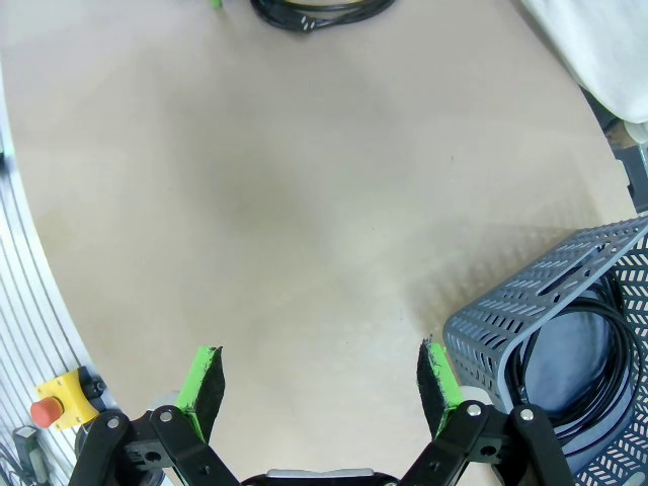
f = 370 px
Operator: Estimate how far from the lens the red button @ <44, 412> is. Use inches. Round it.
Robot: 13 inches, roughly.
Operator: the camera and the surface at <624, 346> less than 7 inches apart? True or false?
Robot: False.
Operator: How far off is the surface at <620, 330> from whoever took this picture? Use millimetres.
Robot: The camera is 279 millimetres from the surface at <620, 330>.
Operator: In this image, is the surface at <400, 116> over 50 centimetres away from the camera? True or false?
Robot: False.
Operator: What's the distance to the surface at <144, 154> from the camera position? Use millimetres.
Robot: The depth is 301 millimetres.
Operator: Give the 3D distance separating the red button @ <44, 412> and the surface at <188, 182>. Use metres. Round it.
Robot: That's roughly 0.36 metres.
